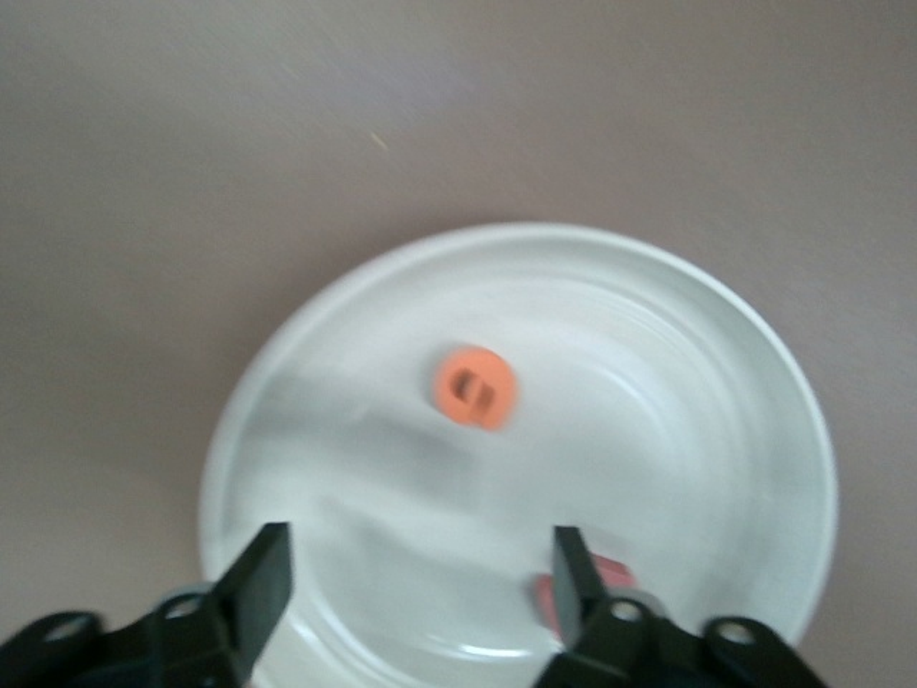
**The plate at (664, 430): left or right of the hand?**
Right

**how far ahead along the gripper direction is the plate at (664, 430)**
2.7 cm

